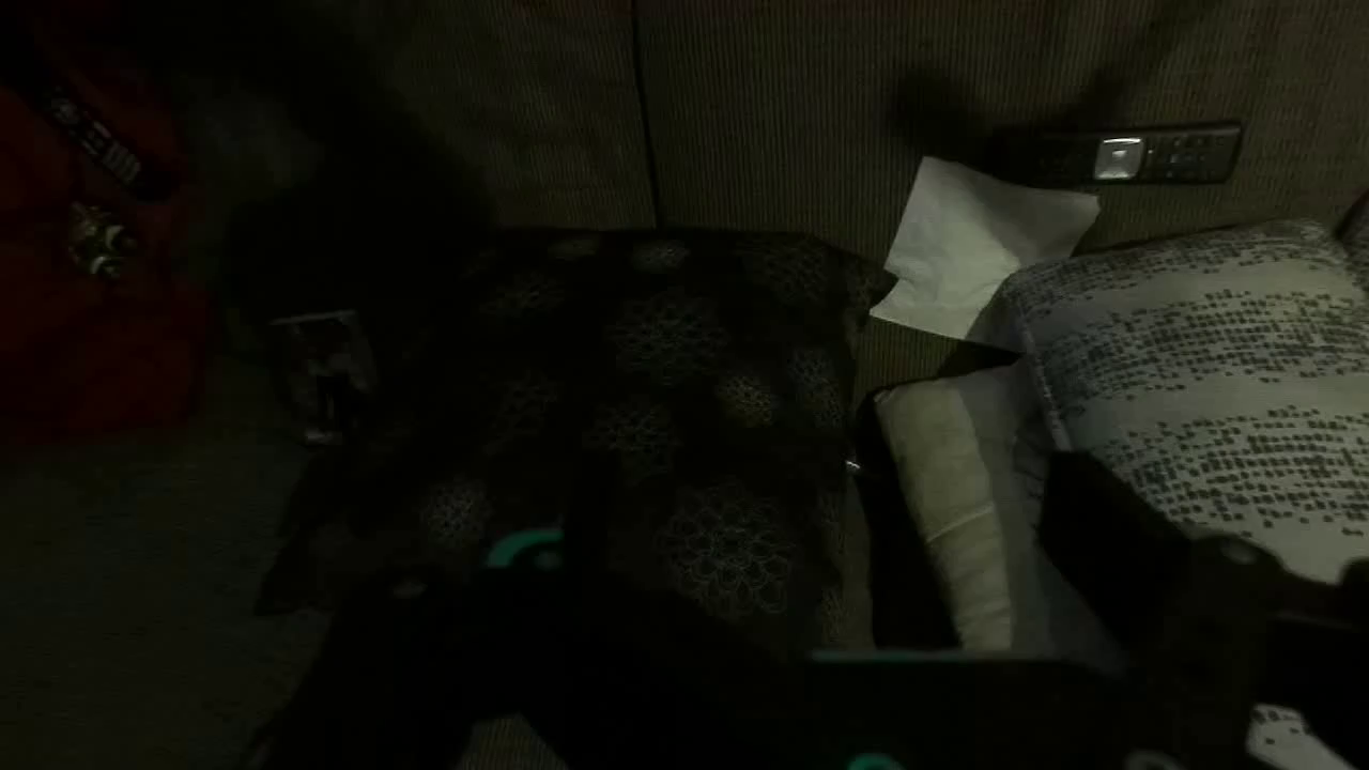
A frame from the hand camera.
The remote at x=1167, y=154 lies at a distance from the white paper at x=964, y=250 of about eighteen centimetres.
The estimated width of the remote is five centimetres.
